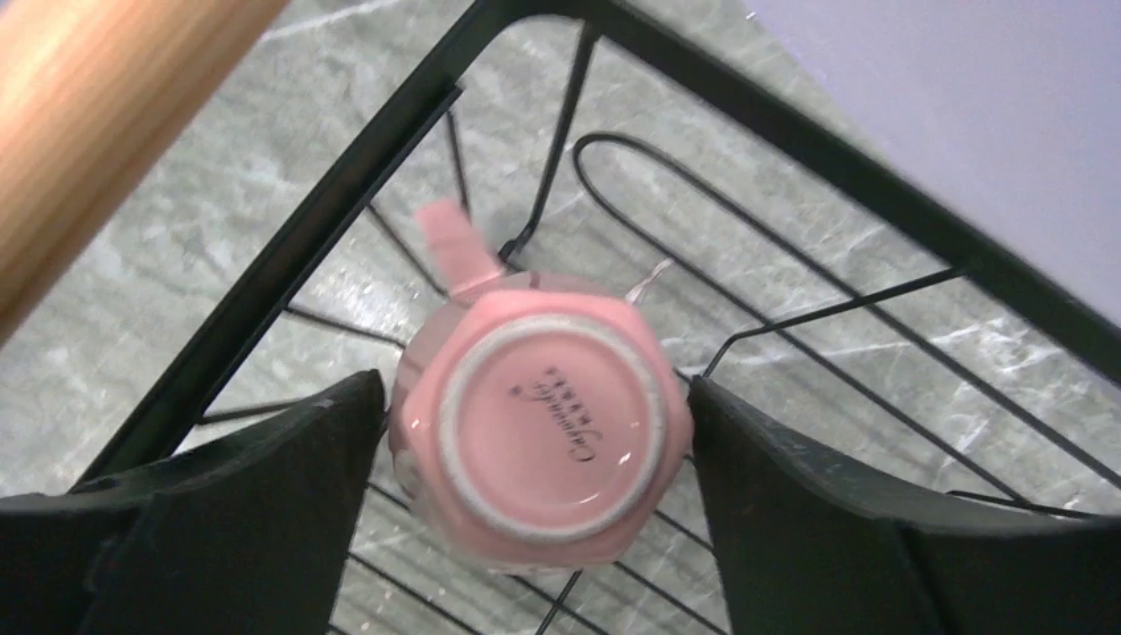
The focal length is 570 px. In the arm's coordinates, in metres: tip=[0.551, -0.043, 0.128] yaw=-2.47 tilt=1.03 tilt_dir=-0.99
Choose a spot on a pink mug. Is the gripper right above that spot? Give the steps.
Pink mug: pixel (542, 422)
Where the gripper would land: (535, 388)
Offset right in the picture ≈ -0.002 m
Offset up in the picture ≈ -0.007 m
Picture right, in the arm's axes = (cos(yaw), sin(yaw)) = (cos(-2.47), sin(-2.47)) = (-0.783, -0.622)
Picture up, in the arm's axes = (-sin(yaw), cos(yaw)) = (0.622, -0.783)
Move = offset right · picture right + offset up · picture up = -0.002 · (-0.783, -0.622) + (-0.007) · (0.622, -0.783) = (-0.003, 0.007) m
New position = tip + move = (0.551, -0.043) + (-0.003, 0.007) = (0.548, -0.036) m
Length of the move = √((-0.003)² + 0.007²) = 0.008 m
Lined up (within 0.02 m)? 0.008 < 0.02, so yes
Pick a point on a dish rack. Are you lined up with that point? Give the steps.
Dish rack: pixel (418, 109)
Where the gripper would land: (535, 388)
Offset right in the picture ≈ -0.030 m
Offset up in the picture ≈ 0.061 m
Picture right, in the arm's axes = (cos(yaw), sin(yaw)) = (cos(-2.47), sin(-2.47)) = (-0.783, -0.622)
Picture up, in the arm's axes = (-sin(yaw), cos(yaw)) = (0.622, -0.783)
Move = offset right · picture right + offset up · picture up = -0.030 · (-0.783, -0.622) + 0.061 · (0.622, -0.783) = (0.061, -0.029) m
New position = tip + move = (0.551, -0.043) + (0.061, -0.029) = (0.612, -0.072) m
Length of the move = √(0.061² + (-0.029)²) = 0.068 m
Lined up (within 0.02 m)? 0.068 ≥ 0.02, so no
